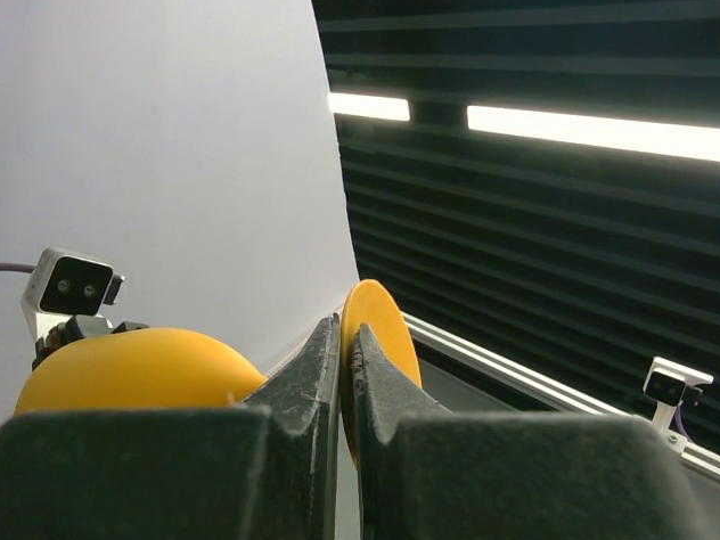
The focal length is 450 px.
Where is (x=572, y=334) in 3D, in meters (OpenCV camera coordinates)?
(1.145, 0.347, 2.413)

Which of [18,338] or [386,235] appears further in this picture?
[386,235]

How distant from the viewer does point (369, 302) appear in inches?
6.34

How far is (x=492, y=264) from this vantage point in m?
2.528

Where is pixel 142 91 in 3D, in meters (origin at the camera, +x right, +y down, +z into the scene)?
(-0.262, -0.215, 0.532)

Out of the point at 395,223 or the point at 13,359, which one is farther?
the point at 395,223

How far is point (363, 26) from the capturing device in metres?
2.181

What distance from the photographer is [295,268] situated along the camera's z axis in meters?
0.837

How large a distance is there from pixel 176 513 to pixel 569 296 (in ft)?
8.201

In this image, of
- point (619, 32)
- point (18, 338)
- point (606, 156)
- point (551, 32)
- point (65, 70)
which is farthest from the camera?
point (606, 156)

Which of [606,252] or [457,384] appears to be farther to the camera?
[457,384]

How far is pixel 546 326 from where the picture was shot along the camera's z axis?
250.6cm

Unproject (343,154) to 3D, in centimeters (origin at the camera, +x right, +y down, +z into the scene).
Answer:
(-10.4, -72.8, 281.9)

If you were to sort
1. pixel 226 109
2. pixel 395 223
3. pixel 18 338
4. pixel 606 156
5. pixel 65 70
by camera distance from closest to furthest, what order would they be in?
1. pixel 65 70
2. pixel 18 338
3. pixel 226 109
4. pixel 606 156
5. pixel 395 223

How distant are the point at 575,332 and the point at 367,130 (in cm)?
159.6

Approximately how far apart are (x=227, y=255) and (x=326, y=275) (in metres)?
0.255

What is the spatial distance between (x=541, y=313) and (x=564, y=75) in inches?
48.95

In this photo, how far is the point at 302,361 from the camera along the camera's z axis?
10.2 cm

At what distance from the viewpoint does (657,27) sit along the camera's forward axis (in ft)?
4.871

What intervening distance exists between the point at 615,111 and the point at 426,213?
115.4cm

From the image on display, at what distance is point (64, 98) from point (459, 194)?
2063 millimetres

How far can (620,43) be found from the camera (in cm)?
157.1

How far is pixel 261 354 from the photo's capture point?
851mm
